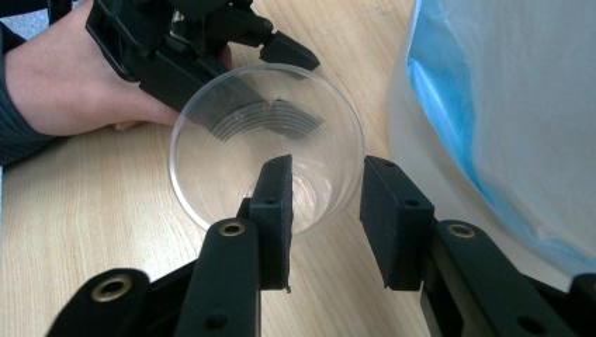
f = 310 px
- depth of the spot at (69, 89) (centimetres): 16.2
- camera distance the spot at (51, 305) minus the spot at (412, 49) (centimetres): 6.1
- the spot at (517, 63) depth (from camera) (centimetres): 6.6
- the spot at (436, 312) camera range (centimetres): 6.9
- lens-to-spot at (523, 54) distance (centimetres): 6.4
